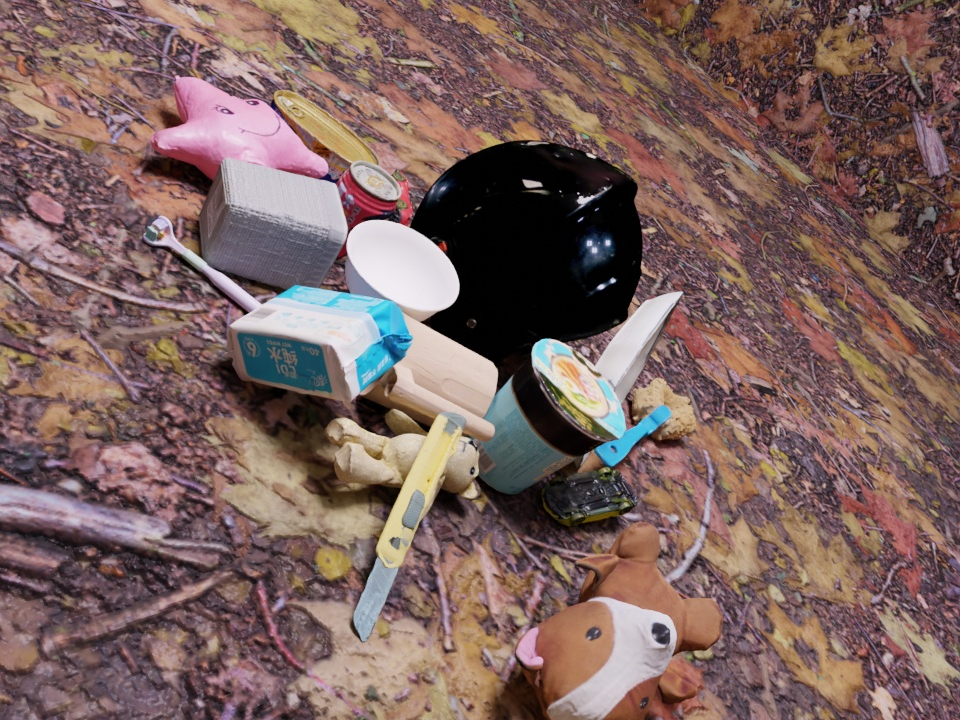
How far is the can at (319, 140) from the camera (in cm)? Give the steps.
Edges: (279, 89), (344, 170)
True size: about 12.2 cm
Size in pixels = sqrt((344 - 279)^2 + (170 - 89)^2) = 104 px
Focal length: about 920 px
Depth = focal length * true size / size in pixels = 920 * 12.2 / 104 = 107.9 cm
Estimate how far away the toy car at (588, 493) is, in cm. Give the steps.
Edges: (543, 508), (628, 487)
True size: about 8.4 cm
Size in pixels = sqrt((628 - 543)^2 + (508 - 487)^2) = 88 px
Depth = focal length * true size / size in pixels = 920 * 8.4 / 88 = 87.8 cm
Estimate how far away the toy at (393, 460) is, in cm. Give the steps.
Edges: (327, 439), (478, 453)
True size: about 12.5 cm
Size in pixels = sqrt((478 - 327)^2 + (453 - 439)^2) = 152 px
Depth = focal length * true size / size in pixels = 920 * 12.5 / 152 = 75.7 cm
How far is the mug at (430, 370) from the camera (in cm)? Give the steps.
Edges: (379, 380), (493, 436)
True size: about 11.4 cm
Size in pixels = sqrt((493 - 379)^2 + (436 - 380)^2) = 127 px
Depth = focal length * true size / size in pixels = 920 * 11.4 / 127 = 82.6 cm
